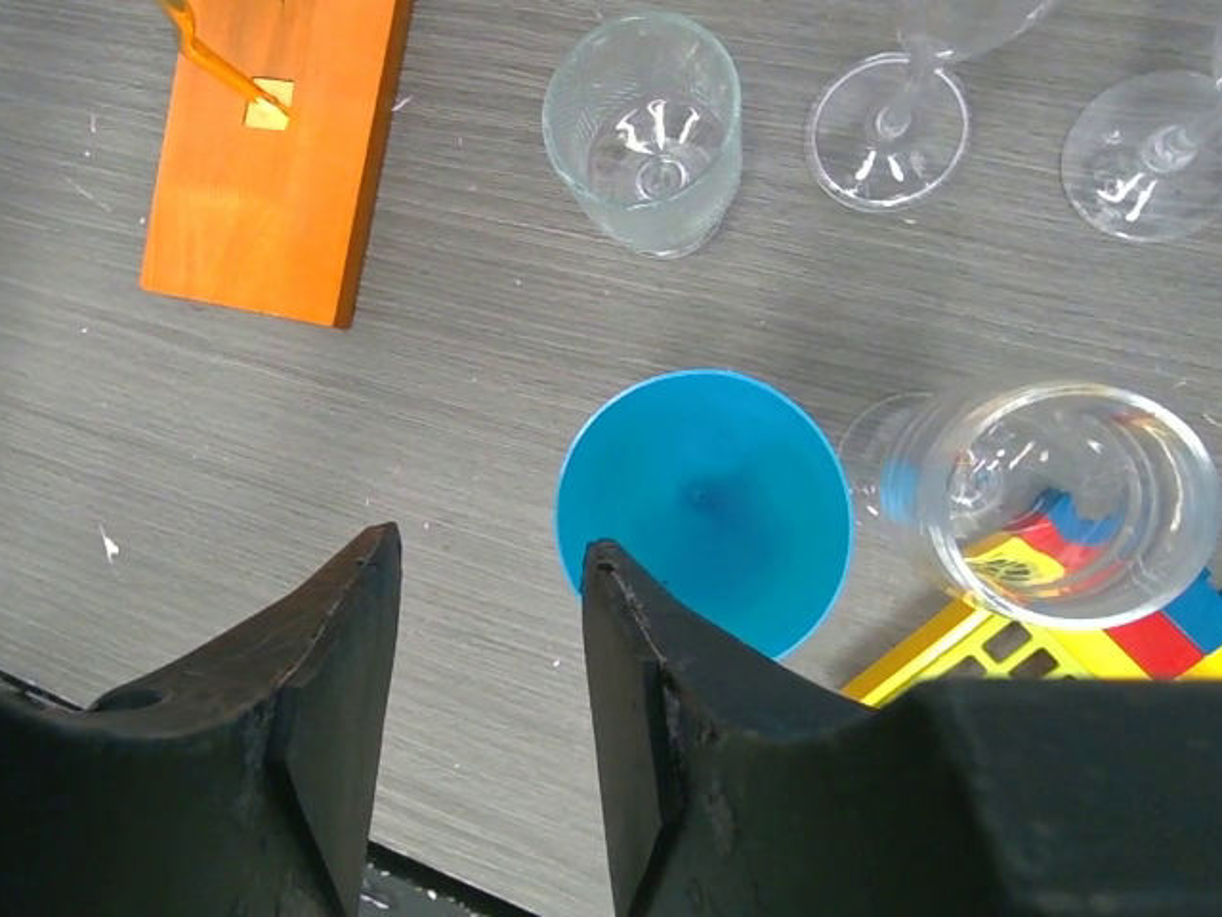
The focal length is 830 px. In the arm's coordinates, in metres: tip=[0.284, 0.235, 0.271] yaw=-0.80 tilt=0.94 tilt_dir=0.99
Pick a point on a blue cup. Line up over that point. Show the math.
Blue cup: at (669, 476)
Where the gripper would land: (650, 507)
Error right in the image ≈ 0.021 m
Error up in the image ≈ 0.014 m
Image right, in the arm's axes = (cos(yaw), sin(yaw)) = (cos(-0.80), sin(-0.80)) = (0.697, -0.717)
Image up, in the arm's axes = (-sin(yaw), cos(yaw)) = (0.717, 0.697)
Move = error right · image right + error up · image up = 0.021 · (0.697, -0.717) + 0.014 · (0.717, 0.697) = (0.025, -0.005) m
Target = tip + move = (0.284, 0.235) + (0.025, -0.005) = (0.309, 0.230) m
Length of the move = √(0.025² + (-0.005)²) = 0.025 m
Lined up already (within 0.02 m)? 0.025 ≥ 0.02, so no
